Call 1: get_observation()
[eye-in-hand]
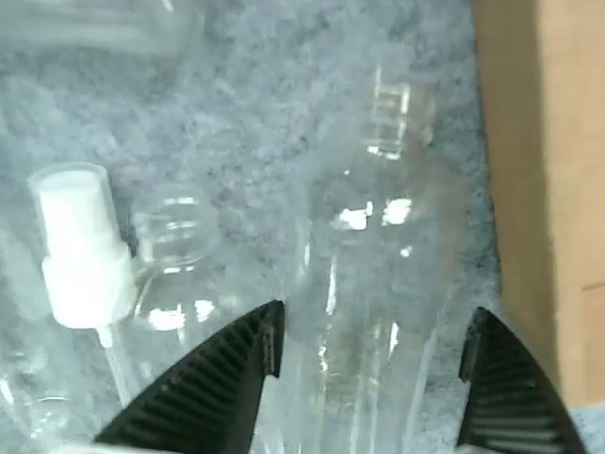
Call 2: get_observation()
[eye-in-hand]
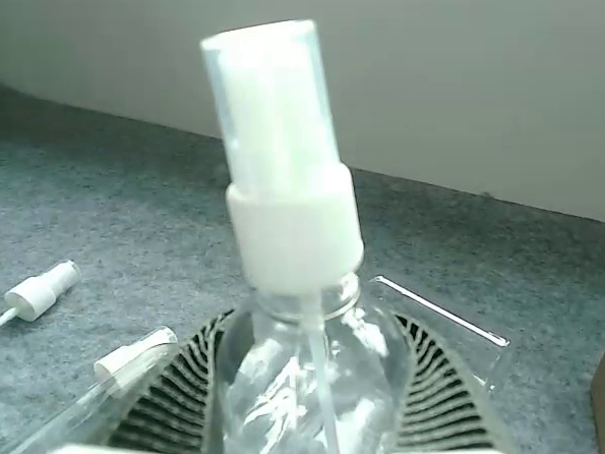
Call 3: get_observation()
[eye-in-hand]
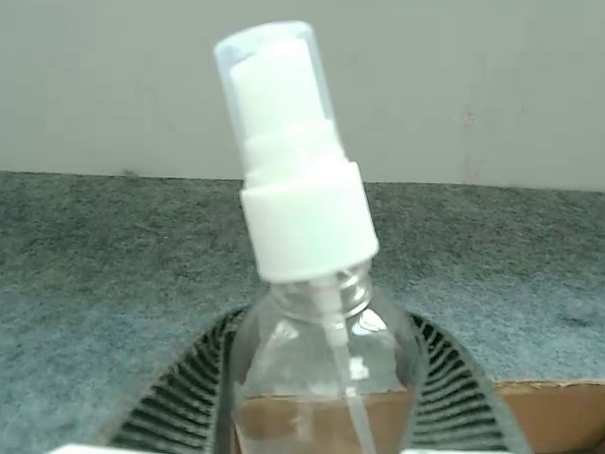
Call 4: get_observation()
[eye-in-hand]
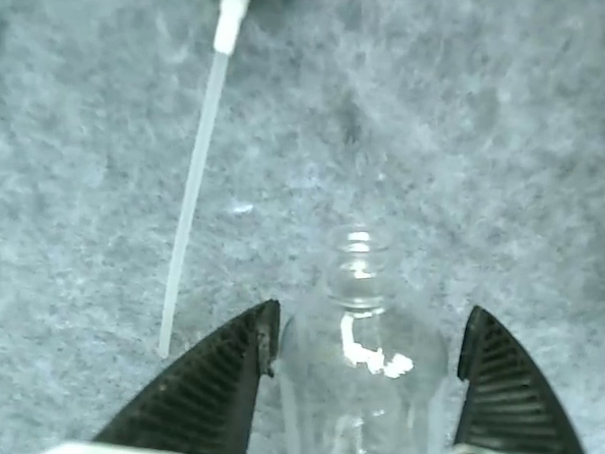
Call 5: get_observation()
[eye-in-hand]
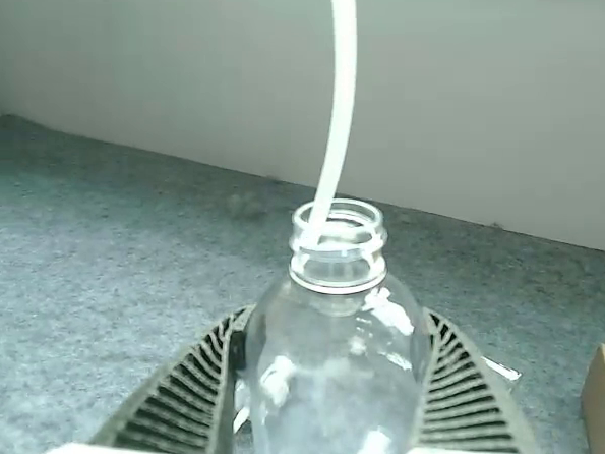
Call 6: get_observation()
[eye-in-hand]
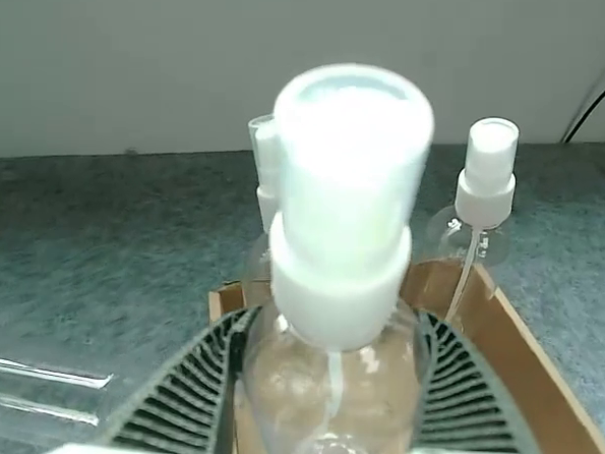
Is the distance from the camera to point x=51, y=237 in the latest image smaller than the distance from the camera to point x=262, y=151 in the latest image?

no

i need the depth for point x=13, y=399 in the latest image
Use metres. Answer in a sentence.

The distance between the camera and point x=13, y=399 in the latest image comes out to 0.230 m.

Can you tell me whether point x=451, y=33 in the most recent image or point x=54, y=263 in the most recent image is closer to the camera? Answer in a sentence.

Between point x=451, y=33 in the most recent image and point x=54, y=263 in the most recent image, the lens is nearest to point x=54, y=263 in the most recent image.

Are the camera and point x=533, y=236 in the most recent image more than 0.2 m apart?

yes

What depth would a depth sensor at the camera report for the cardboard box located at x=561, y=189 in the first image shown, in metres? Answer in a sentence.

The distance from the camera to the cardboard box located at x=561, y=189 in the first image shown is 0.083 m.

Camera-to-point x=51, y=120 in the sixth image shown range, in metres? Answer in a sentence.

The depth of point x=51, y=120 in the sixth image shown is 0.368 m.

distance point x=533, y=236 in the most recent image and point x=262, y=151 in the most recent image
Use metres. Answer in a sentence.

Going straight from point x=533, y=236 in the most recent image to point x=262, y=151 in the most recent image covers 0.273 m.

